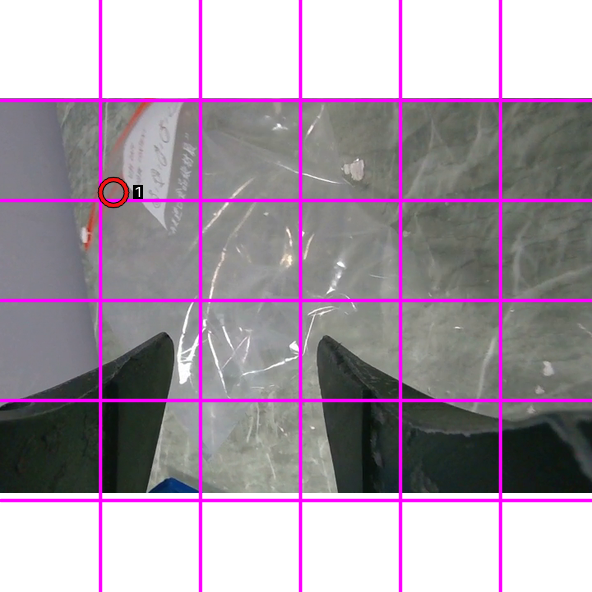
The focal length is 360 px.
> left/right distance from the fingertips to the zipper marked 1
13.8 cm left
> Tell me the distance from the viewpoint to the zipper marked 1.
34.3 cm
